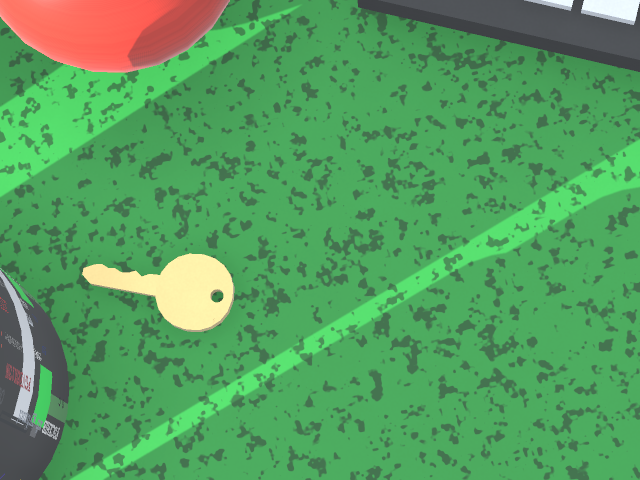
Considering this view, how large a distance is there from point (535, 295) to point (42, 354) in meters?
0.144

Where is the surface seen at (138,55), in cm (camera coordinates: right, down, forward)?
(-5.2, -5.3, 46.7)

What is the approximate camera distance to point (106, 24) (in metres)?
0.453

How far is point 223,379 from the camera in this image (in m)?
0.484

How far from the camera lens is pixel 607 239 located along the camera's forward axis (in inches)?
19.15

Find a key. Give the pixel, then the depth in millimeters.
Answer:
(177, 289), 487 millimeters

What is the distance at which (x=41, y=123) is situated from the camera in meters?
0.506

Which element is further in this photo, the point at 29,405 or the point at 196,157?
the point at 196,157

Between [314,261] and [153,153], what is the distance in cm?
6.0

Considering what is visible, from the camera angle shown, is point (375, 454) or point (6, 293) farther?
point (375, 454)

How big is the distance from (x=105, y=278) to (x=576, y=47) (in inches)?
6.16

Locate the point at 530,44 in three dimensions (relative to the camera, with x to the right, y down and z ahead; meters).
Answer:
(0.064, -0.059, 0.498)

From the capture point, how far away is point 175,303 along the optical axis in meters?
0.486

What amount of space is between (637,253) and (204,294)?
0.129 meters

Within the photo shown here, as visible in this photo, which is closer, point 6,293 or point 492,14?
point 6,293

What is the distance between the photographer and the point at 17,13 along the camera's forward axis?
1.508 feet

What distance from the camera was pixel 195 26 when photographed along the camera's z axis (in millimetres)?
469

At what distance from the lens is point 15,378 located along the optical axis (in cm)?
41.8
